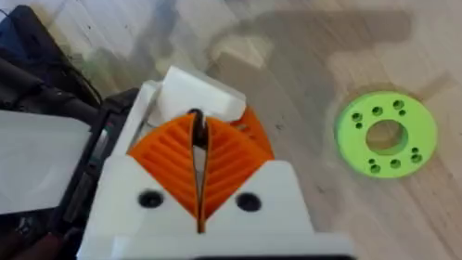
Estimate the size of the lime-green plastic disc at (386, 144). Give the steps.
Actual span ≈ 8.8 cm
Endpoints: (386, 92), (386, 177)
Apparent span = 177 − 92 = 85 px
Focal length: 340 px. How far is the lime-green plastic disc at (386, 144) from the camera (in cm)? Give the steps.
Distance from the camera = focal length × actual span ÷ apparent span = 340 × 8.8 ÷ 85 = 35.2 cm
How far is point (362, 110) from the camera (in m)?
0.333
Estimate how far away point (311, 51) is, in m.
0.348
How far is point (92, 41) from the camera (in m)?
0.407
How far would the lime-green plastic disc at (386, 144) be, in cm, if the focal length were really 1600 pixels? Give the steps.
Distance from the camera = focal length × actual span ÷ apparent span = 1600 × 8.8 ÷ 85 = 165.6 cm
